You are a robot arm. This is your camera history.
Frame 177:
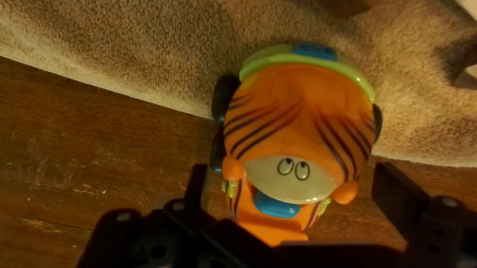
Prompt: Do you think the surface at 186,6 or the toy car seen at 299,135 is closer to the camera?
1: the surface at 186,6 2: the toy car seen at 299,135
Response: 2

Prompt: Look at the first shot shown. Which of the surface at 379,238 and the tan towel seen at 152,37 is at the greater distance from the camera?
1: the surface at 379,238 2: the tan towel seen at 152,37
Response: 1

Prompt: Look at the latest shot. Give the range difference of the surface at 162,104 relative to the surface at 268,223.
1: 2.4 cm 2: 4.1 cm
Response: 2

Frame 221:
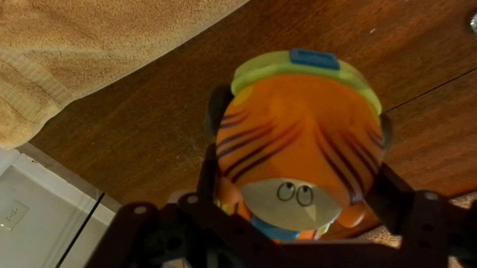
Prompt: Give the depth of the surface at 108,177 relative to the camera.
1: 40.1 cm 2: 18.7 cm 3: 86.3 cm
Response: 1

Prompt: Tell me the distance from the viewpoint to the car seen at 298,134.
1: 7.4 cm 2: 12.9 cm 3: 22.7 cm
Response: 2

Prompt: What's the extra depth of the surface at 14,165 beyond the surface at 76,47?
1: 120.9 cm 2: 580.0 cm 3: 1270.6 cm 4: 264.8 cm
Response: 1

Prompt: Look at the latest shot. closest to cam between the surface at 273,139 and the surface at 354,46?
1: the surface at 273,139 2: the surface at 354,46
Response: 1

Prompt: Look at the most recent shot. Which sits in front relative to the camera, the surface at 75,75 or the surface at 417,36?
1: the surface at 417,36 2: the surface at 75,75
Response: 1

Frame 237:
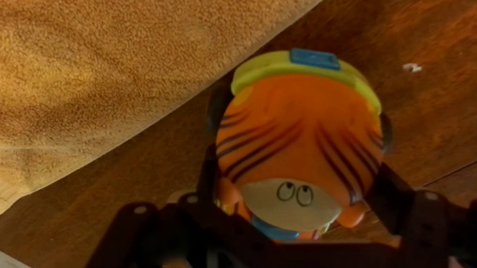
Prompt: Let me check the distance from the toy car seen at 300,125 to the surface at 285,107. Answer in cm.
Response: 1.0 cm

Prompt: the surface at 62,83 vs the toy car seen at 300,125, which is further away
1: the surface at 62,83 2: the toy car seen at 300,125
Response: 1

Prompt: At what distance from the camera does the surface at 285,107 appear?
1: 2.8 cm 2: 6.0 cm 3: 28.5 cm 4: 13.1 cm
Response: 4

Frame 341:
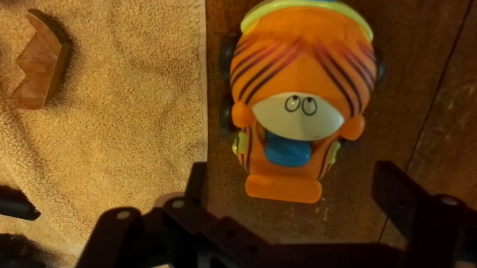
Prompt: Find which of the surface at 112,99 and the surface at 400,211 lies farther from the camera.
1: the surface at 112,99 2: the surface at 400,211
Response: 1

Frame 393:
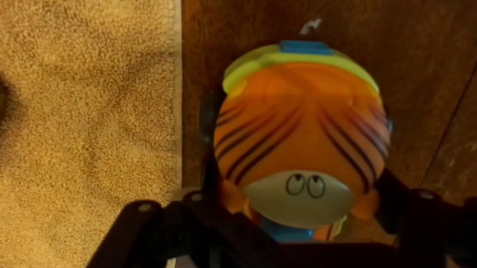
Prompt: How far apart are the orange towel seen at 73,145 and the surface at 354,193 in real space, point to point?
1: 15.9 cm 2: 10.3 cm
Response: 1

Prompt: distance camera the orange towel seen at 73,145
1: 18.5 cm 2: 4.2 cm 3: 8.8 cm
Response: 1

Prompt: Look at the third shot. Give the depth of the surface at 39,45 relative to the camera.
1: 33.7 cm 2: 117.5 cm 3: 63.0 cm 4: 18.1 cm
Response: 4

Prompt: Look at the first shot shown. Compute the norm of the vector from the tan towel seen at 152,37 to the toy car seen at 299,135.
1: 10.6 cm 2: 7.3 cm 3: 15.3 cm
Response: 1

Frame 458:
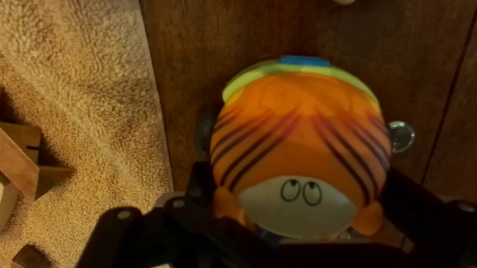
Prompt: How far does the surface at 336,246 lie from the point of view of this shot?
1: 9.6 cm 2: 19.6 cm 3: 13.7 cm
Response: 1

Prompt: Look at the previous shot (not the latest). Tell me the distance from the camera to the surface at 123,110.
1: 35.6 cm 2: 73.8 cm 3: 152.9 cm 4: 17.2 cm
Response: 4

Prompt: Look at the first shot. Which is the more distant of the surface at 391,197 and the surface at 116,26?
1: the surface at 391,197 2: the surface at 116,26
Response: 2

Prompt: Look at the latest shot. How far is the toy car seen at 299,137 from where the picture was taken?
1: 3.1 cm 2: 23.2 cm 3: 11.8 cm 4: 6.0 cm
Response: 3

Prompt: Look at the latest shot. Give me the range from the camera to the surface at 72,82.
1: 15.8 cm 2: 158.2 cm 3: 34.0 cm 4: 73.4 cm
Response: 1

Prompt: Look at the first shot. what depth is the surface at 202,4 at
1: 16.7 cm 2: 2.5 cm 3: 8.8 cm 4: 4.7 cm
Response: 1

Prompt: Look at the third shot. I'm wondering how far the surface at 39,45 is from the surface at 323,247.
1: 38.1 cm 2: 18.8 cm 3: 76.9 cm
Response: 2

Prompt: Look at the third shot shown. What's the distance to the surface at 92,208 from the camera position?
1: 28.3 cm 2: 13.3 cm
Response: 1

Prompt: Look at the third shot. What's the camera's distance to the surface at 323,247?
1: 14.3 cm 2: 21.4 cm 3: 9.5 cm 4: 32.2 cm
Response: 3

